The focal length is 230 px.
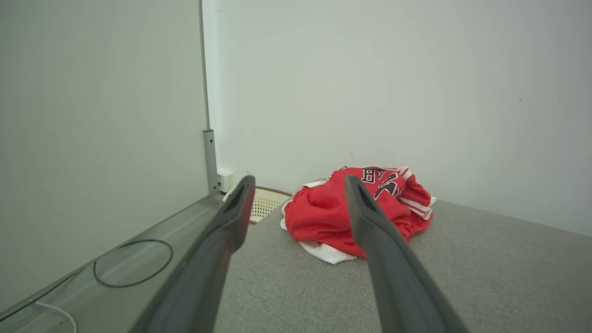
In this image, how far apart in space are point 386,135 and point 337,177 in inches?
14.26

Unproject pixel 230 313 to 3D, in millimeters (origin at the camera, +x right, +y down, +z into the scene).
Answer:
(-76, 163, 257)

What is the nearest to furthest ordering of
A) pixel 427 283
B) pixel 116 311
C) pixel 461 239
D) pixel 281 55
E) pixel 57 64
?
pixel 427 283 → pixel 461 239 → pixel 57 64 → pixel 116 311 → pixel 281 55

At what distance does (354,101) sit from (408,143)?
206mm

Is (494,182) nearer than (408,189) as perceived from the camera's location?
No

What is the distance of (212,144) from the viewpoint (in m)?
0.933

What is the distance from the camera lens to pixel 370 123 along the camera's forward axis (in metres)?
0.682

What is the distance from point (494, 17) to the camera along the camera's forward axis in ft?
1.577

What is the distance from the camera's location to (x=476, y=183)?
0.586m

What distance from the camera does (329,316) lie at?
0.243 m

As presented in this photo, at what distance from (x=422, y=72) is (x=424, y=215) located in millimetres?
433

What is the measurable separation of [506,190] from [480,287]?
17.72 inches

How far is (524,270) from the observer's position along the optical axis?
28.1cm

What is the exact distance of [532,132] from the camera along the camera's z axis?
49.9 cm

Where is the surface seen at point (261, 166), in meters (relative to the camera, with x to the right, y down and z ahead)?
(-0.144, -0.043, 0.937)

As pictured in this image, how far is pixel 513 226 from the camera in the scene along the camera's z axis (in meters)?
0.384

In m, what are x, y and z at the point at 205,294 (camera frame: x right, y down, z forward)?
(-0.025, 0.032, 0.060)

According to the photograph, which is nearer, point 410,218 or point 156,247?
point 410,218

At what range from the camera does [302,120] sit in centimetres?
79.0

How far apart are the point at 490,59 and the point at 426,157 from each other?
10.93 inches

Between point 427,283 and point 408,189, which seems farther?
point 408,189

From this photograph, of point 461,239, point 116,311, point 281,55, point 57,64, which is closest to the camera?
point 461,239

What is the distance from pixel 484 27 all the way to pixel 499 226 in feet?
1.538
